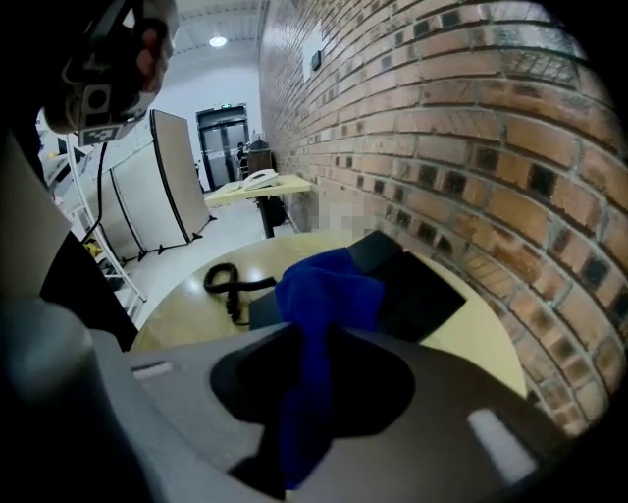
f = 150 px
[INFO] est. distance the surface at <244, 275> to the table at <186, 305> (metres): 0.114
[INFO] camera-nearest of the phone at <260, 180> and the surface at <250, 156>: phone at <260, 180>
[INFO] camera depth of the surface at <271, 319> (metres): 0.147
